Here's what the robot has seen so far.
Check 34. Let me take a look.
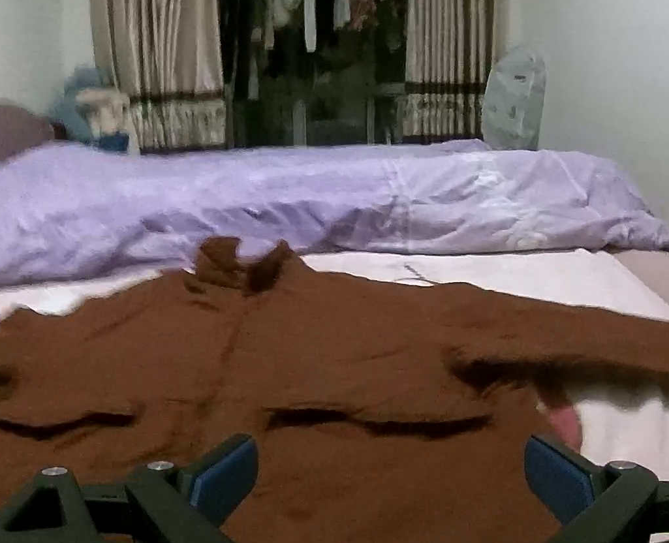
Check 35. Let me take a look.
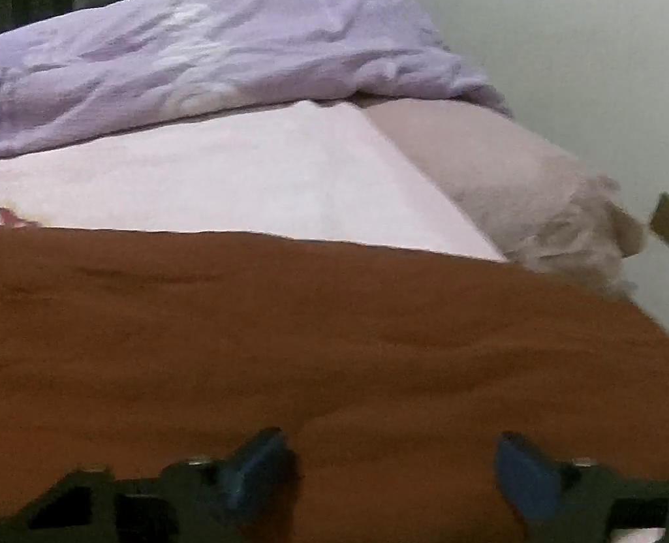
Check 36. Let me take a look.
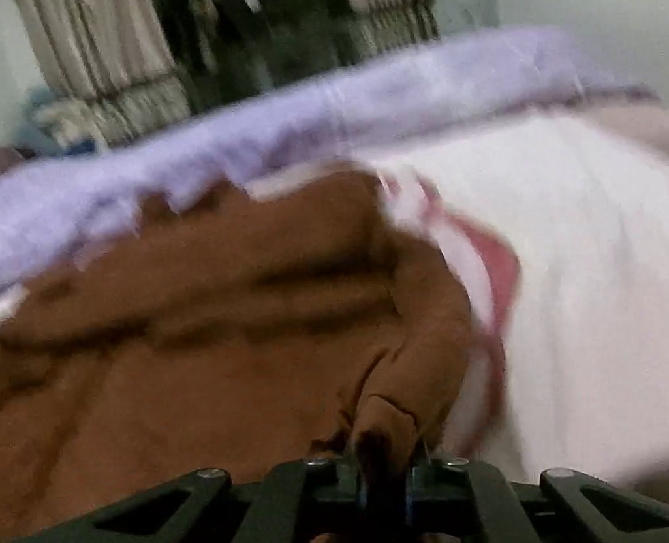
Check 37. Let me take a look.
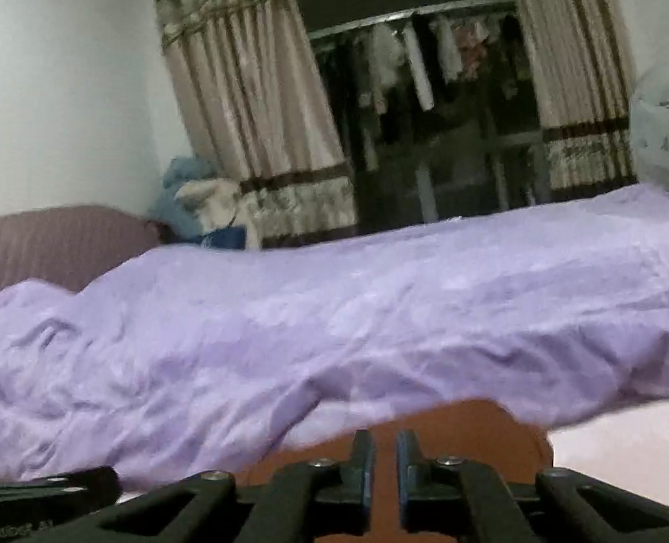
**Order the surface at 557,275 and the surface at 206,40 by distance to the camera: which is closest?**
surface at 557,275

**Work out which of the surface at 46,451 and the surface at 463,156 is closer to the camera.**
surface at 46,451

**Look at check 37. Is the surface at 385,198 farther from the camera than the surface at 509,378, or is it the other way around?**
surface at 385,198

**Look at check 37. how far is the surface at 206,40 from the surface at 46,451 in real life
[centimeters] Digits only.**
242.8

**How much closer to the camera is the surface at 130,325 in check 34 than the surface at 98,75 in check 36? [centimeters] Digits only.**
189.1

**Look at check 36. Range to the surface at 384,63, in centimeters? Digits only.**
95.4

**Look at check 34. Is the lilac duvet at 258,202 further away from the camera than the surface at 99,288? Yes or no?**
yes

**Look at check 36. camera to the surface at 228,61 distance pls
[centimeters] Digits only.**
332.7

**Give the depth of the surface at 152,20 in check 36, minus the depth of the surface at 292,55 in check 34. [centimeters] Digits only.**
-92.3

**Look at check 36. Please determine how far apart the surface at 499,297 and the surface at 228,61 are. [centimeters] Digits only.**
353.6

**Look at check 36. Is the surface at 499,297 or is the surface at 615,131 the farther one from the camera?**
surface at 615,131

